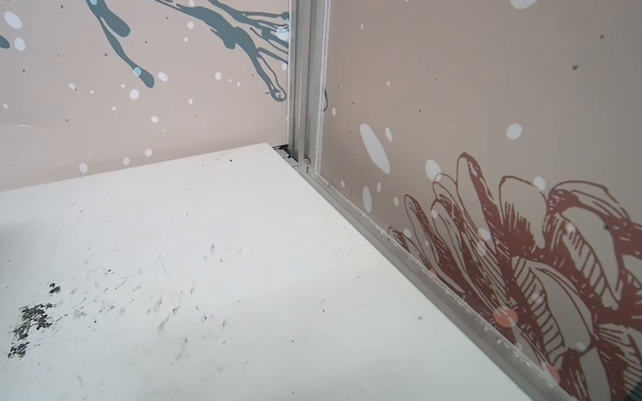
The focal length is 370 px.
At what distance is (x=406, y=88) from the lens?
36.9 cm

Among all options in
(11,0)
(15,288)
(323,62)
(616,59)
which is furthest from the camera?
(323,62)

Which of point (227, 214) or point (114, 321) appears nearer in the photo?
point (114, 321)

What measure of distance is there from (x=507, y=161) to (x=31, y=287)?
14.95 inches

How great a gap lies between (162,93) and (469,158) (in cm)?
35.0

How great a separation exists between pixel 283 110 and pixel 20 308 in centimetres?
39.1

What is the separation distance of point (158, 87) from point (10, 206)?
206 millimetres

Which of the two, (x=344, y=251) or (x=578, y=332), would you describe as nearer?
(x=578, y=332)

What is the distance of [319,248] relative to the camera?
13.38 inches

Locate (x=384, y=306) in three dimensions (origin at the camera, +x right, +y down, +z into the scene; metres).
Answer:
(0.047, 0.077, 0.287)

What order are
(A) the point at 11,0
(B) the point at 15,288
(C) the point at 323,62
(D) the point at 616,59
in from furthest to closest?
1. (C) the point at 323,62
2. (A) the point at 11,0
3. (B) the point at 15,288
4. (D) the point at 616,59

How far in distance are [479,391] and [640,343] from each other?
0.100 metres

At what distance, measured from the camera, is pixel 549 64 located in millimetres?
258

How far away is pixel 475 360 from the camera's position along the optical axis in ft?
0.838

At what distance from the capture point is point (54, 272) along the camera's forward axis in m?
0.279

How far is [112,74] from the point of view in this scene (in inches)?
16.12

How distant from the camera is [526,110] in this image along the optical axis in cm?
27.5

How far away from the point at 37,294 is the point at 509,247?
37.2cm

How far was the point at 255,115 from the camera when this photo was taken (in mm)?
519

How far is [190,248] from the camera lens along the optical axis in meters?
0.322

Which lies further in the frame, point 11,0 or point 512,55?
point 11,0

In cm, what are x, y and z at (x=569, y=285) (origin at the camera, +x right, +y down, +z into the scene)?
(16.8, 5.7, 27.5)

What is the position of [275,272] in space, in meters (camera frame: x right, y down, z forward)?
(-0.040, 0.058, 0.306)
